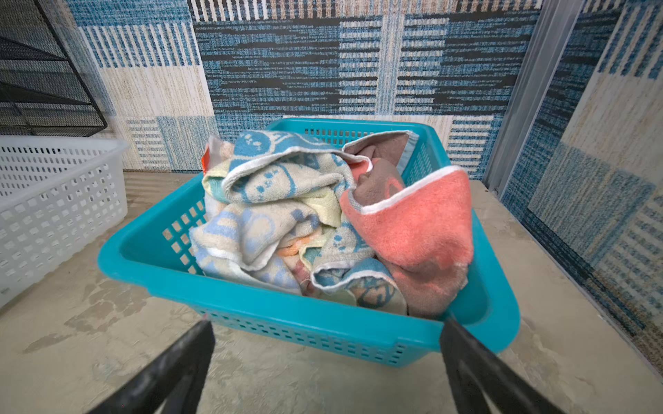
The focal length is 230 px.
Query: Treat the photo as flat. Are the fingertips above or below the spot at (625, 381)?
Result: Above
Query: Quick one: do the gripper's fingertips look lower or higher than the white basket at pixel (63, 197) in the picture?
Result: Lower
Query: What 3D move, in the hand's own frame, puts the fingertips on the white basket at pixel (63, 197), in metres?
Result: left 0.285 / down 0.021 / forward 0.170
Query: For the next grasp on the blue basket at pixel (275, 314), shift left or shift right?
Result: left
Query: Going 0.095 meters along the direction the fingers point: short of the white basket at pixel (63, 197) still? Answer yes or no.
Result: Yes
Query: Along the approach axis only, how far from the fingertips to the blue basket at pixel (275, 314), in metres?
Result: 0.022
